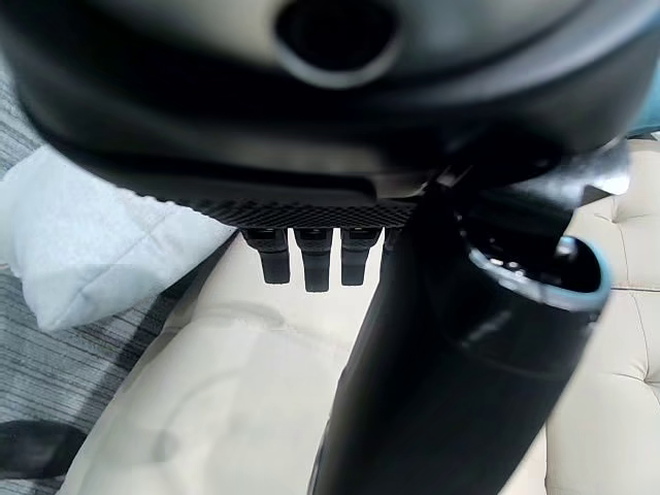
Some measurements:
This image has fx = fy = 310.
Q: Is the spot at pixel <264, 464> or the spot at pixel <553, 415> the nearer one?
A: the spot at pixel <264, 464>
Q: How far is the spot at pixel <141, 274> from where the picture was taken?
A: 254 mm
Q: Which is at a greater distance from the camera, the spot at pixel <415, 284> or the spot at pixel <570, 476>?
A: the spot at pixel <570, 476>
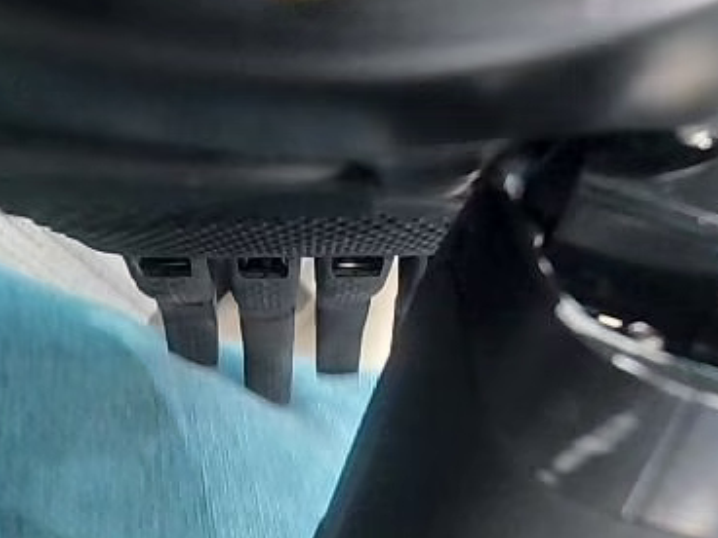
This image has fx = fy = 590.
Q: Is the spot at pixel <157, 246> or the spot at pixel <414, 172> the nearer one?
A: the spot at pixel <414, 172>
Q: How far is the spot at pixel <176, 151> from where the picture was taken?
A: 61 mm
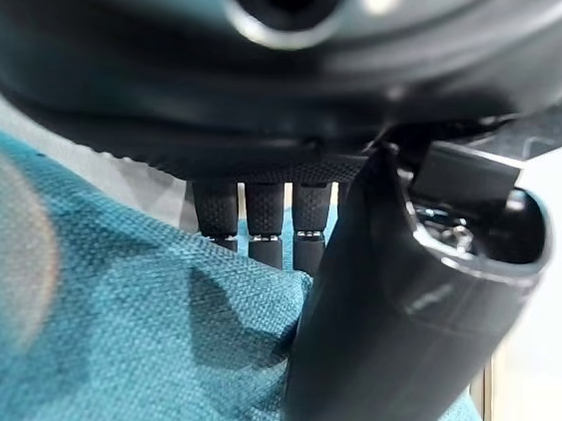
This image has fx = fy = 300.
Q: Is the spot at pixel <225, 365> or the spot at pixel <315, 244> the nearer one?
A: the spot at pixel <225, 365>
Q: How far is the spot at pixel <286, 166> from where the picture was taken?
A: 81 mm
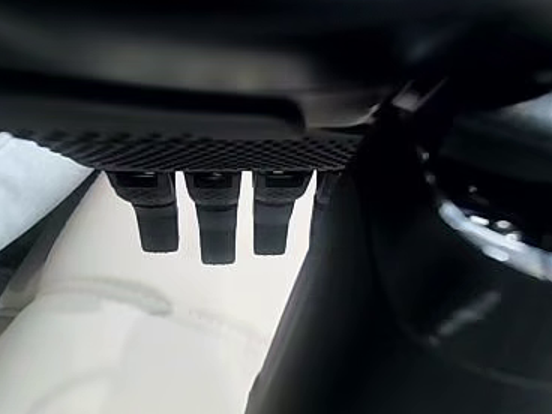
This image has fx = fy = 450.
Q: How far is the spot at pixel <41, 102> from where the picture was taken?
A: 63 mm
